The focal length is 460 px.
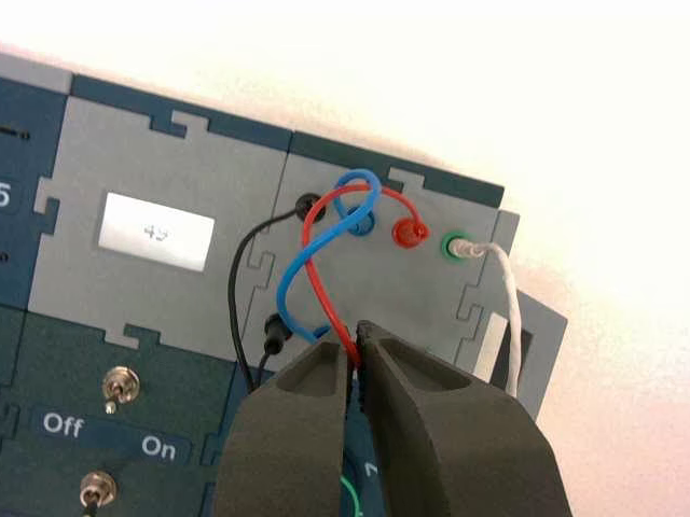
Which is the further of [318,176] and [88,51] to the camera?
[88,51]

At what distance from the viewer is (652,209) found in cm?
30.4

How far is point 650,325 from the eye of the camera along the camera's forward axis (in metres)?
0.315

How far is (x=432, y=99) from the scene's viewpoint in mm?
286

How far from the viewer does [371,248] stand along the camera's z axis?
0.692ft

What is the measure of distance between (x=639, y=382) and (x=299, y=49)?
0.317 metres

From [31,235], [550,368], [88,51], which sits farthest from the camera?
[88,51]

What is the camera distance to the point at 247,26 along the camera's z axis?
27.4cm

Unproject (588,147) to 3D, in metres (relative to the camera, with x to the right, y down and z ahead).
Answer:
(0.155, -0.071, 0.296)

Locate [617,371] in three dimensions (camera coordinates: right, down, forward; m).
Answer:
(0.185, 0.077, 0.318)

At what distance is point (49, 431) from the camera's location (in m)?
0.210

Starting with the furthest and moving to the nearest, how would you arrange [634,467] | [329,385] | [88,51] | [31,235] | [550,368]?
1. [634,467]
2. [88,51]
3. [550,368]
4. [31,235]
5. [329,385]

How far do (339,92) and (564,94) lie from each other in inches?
5.58

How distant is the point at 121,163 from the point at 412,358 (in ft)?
0.531

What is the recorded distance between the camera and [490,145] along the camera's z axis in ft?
0.958

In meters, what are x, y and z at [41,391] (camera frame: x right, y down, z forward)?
(-0.142, 0.062, 0.208)

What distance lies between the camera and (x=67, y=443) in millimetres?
212

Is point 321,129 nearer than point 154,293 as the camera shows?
No

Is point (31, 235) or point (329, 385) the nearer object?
point (329, 385)

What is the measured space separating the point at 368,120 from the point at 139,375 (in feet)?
0.637

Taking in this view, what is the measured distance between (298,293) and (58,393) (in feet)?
0.400

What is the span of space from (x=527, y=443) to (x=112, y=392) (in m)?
0.190

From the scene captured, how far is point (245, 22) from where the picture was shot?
0.899 feet
